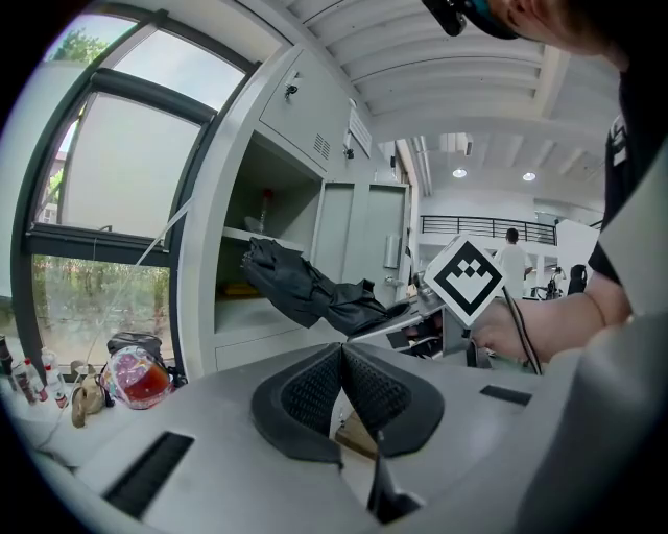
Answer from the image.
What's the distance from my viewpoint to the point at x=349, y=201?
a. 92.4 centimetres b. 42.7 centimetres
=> b
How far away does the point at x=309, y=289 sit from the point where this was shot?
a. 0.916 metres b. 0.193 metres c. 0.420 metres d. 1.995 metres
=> b
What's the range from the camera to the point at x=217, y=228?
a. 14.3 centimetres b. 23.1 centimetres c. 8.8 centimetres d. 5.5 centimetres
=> b
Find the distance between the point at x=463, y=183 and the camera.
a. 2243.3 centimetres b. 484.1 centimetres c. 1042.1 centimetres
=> b
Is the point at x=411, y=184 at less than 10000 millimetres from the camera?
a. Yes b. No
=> a
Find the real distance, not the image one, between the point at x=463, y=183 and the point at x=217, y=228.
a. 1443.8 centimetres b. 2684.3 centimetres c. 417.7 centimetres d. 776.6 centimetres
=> d
